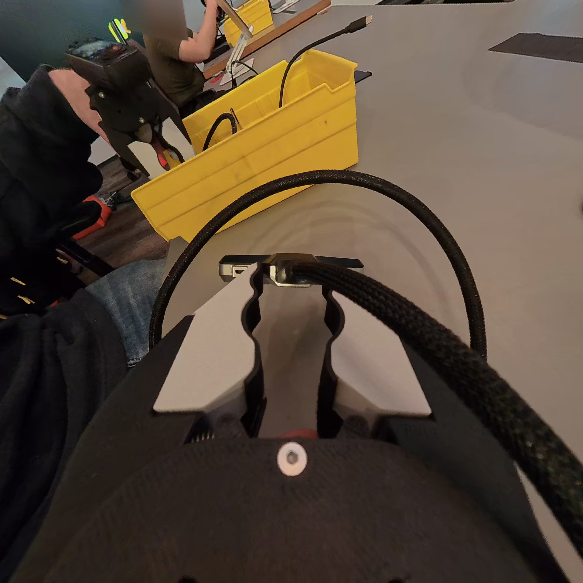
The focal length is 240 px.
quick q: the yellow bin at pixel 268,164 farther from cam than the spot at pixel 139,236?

No.

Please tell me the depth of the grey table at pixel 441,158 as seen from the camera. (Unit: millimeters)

278 mm.

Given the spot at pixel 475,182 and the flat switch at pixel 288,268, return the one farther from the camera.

The spot at pixel 475,182.

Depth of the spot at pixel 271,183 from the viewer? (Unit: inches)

5.7 in.

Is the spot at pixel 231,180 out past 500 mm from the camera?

No.

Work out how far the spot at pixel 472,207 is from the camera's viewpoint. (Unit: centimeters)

22.4 cm.

